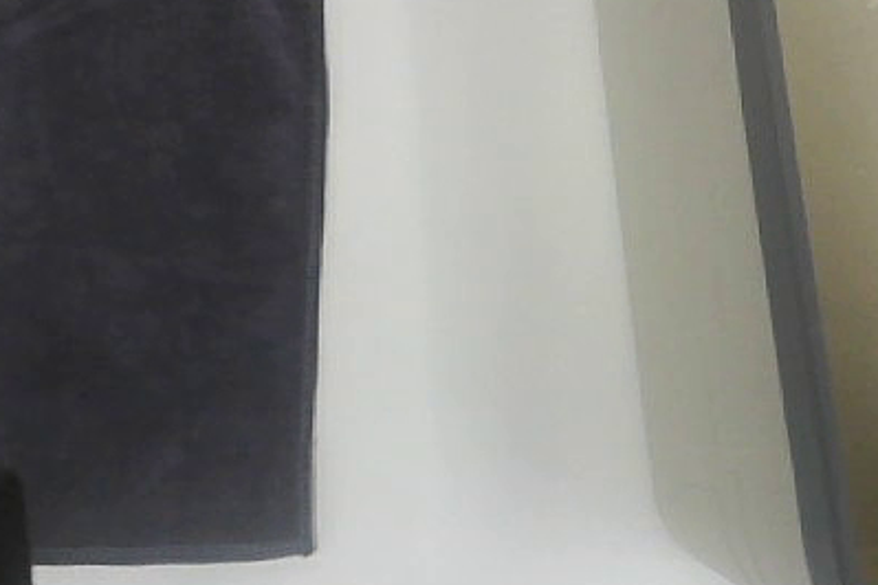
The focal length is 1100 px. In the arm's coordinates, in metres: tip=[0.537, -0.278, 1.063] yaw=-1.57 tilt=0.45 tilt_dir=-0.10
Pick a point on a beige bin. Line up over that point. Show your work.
Beige bin: pixel (705, 214)
Going straight down, the gripper lands at: (401, 405)
Gap right in the image ~ 0.089 m
Gap up in the image ~ 0.065 m
Image right, in the arm's axes = (cos(yaw), sin(yaw)) = (cos(-1.57), sin(-1.57)) = (0.001, -1.000)
Image up, in the arm's axes = (-sin(yaw), cos(yaw)) = (1.000, 0.001)
Move = gap right * image right + gap up * image up = 0.089 * (0.001, -1.000) + 0.065 * (1.000, 0.001) = (0.065, -0.089) m
New position = tip + move = (0.537, -0.278) + (0.065, -0.089) = (0.602, -0.367) m
Distance to move = sqrt(0.065**2 + (-0.089)**2) = 0.110 m
Already lined up (within 0.02 m)? 0.110 >= 0.02, so no
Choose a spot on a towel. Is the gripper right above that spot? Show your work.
Towel: pixel (25, 148)
Going straight down, the gripper lands at: (401, 405)
Gap right in the image ~ -0.157 m
Gap up in the image ~ 0.105 m
Image right, in the arm's axes = (cos(yaw), sin(yaw)) = (cos(-1.57), sin(-1.57)) = (0.001, -1.000)
Image up, in the arm's axes = (-sin(yaw), cos(yaw)) = (1.000, 0.001)
Move = gap right * image right + gap up * image up = -0.157 * (0.001, -1.000) + 0.105 * (1.000, 0.001) = (0.105, 0.157) m
New position = tip + move = (0.537, -0.278) + (0.105, 0.157) = (0.642, -0.121) m
Distance to move = sqrt(0.105**2 + 0.157**2) = 0.189 m
Lined up (within 0.02 m)? 0.189 >= 0.02, so no
